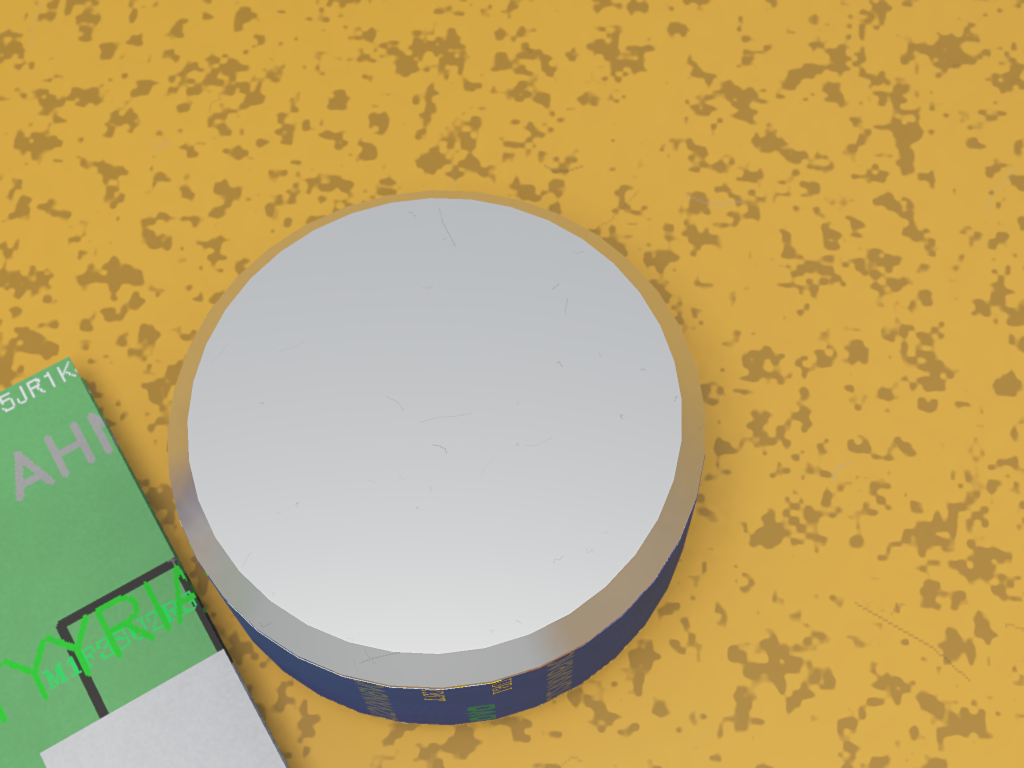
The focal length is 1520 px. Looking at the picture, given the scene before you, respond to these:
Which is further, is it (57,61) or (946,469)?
(57,61)

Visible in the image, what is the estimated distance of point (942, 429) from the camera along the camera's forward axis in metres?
0.271

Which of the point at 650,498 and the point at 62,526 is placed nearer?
the point at 650,498

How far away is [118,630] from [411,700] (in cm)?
5.3

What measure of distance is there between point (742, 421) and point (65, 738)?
12.7 cm

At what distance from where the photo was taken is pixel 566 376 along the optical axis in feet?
0.781

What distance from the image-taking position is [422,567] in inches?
8.88

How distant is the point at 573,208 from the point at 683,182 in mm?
22

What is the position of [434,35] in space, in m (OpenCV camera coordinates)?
(-0.016, -0.071, 0.309)

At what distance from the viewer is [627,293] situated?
0.800 ft

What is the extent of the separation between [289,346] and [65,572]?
5.5cm

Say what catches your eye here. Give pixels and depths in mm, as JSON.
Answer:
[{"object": "can", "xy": [439, 454], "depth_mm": 233}]

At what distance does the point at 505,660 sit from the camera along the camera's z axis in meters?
0.222

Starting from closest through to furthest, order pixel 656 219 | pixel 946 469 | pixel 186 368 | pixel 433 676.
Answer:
pixel 433 676 → pixel 186 368 → pixel 946 469 → pixel 656 219

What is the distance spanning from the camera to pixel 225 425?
236 millimetres

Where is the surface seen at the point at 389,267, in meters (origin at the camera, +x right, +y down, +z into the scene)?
(-0.020, -0.019, 0.247)

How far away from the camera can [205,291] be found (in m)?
0.285

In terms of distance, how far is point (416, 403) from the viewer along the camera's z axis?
0.776 feet
